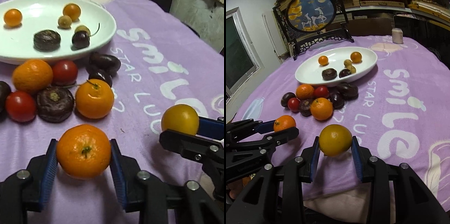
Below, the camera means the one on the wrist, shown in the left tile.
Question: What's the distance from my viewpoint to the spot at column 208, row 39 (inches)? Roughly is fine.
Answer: approximately 51 in

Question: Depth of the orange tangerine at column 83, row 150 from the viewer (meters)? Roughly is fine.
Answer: approximately 0.10 m

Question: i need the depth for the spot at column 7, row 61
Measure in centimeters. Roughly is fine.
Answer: approximately 17 cm

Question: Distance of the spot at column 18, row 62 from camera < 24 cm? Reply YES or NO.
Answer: YES

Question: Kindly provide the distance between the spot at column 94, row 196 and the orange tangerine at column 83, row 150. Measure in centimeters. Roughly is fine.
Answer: approximately 6 cm

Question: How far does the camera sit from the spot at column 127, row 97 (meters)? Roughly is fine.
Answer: approximately 0.21 m

